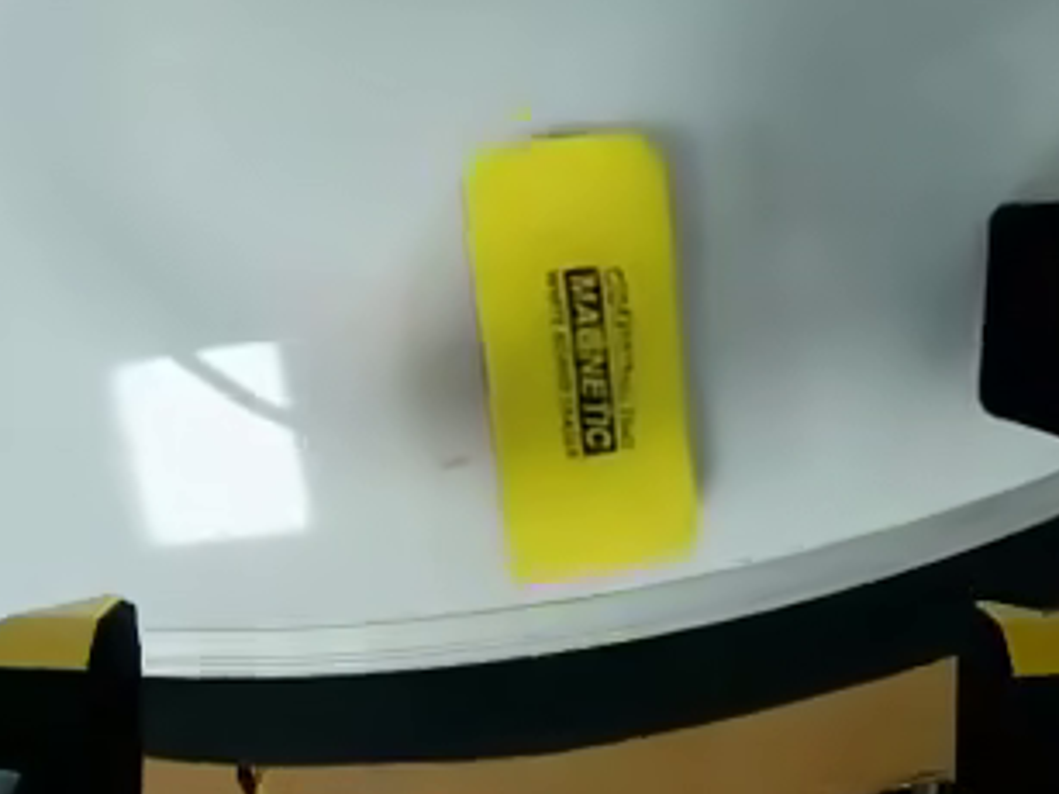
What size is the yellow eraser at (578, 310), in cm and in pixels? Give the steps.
Actual span ~ 10.9 cm
Endpoints: (558, 140), (609, 572)
Span in the image = sqrt((609 - 558)**2 + (572 - 140)**2) = 435 px
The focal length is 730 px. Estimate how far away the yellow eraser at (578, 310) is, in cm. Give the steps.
Depth = focal length * actual span / span in the image = 730 * 10.9 / 435 = 18.3 cm
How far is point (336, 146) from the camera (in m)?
0.19
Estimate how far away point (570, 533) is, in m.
0.18
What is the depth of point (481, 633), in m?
0.20
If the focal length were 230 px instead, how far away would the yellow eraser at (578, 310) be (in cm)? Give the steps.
Depth = focal length * actual span / span in the image = 230 * 10.9 / 435 = 5.8 cm
